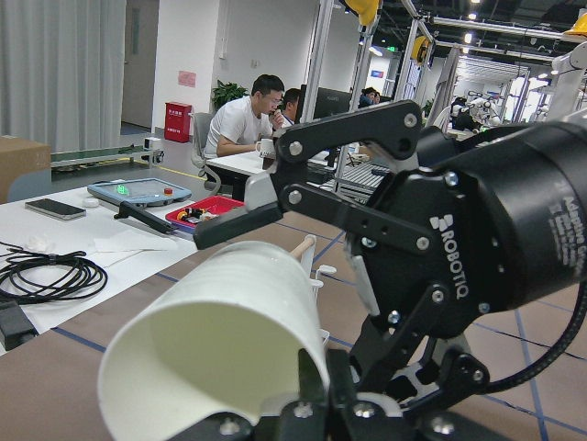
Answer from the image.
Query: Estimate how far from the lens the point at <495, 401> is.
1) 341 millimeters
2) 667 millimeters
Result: 2)
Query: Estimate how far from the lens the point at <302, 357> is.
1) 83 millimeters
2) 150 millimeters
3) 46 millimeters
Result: 2)
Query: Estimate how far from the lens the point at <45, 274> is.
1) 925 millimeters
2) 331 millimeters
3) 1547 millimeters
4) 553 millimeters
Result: 1)
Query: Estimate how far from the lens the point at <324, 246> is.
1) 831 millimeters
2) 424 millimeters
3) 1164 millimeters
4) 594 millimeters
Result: 3)
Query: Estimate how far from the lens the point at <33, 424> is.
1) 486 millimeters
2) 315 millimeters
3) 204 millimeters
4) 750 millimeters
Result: 1)
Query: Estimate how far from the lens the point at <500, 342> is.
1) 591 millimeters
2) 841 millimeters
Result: 2)
